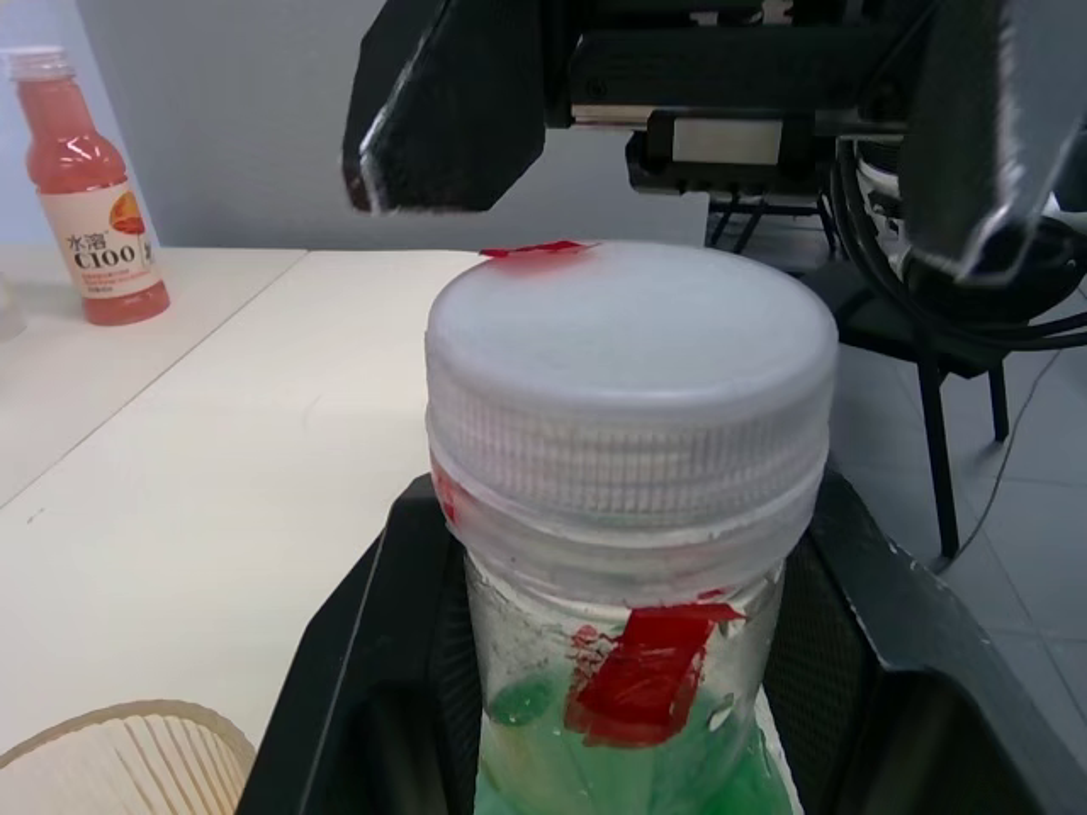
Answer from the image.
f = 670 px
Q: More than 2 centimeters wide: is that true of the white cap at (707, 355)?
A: yep
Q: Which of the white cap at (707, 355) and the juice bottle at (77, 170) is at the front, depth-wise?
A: the white cap
